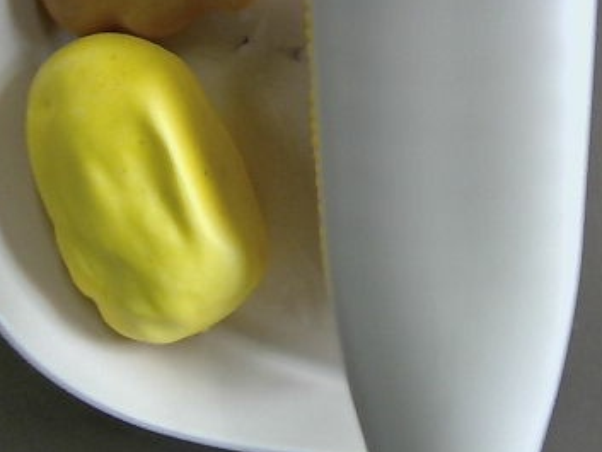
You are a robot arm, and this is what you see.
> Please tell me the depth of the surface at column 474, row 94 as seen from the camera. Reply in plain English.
11.6 centimeters or so.
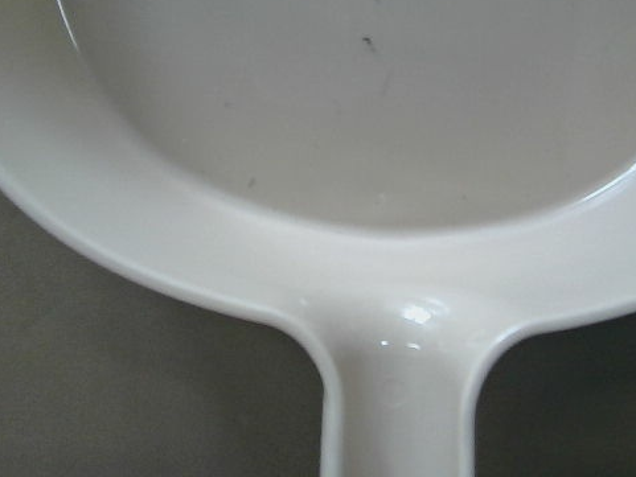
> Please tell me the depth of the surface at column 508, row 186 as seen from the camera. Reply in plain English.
17.9 centimeters or so.
